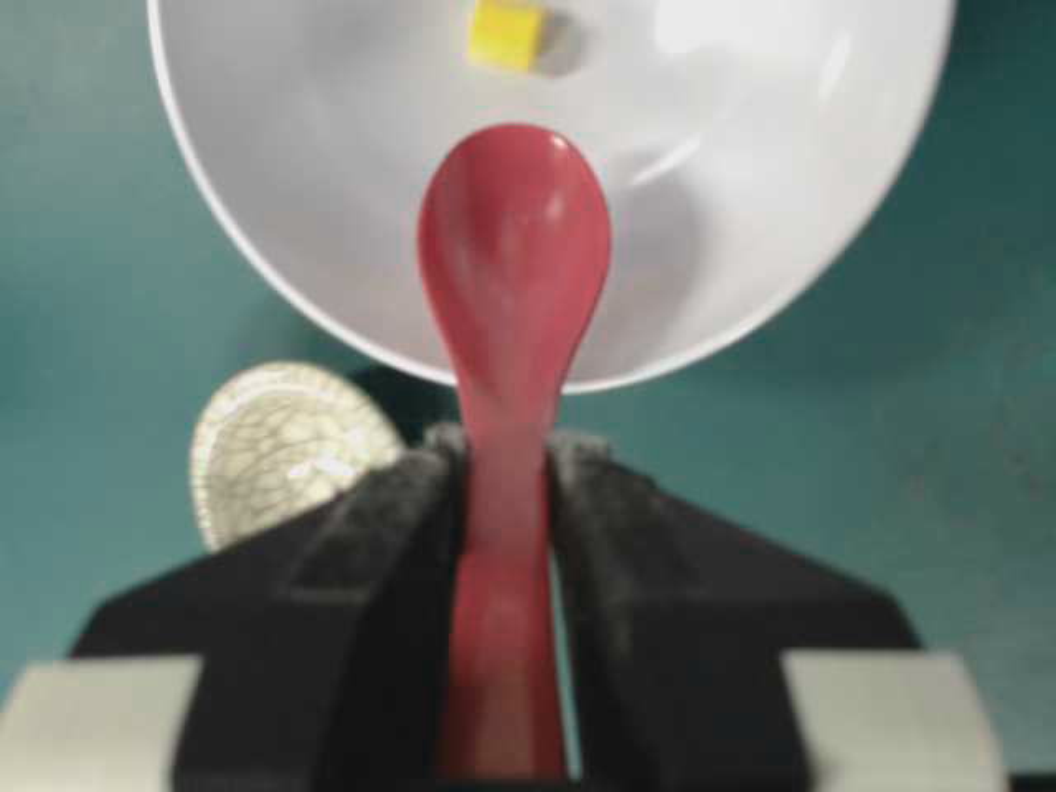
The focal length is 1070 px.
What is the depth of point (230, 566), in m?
0.097
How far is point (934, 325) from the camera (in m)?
0.253
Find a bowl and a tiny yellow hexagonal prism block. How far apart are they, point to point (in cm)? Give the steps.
Bowl: pixel (746, 131), depth: about 22.1 cm
Tiny yellow hexagonal prism block: pixel (507, 28), depth: about 22.2 cm
Difference in the image plane: about 5.4 cm
Depth difference = 22.2 - 22.1 = 0.1 cm
Straight-line distance = sqrt(difference in the image plane^2 + depth difference^2) = sqrt(5.4^2 + 0.1^2) = 5.4 cm
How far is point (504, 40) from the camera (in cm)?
22.3
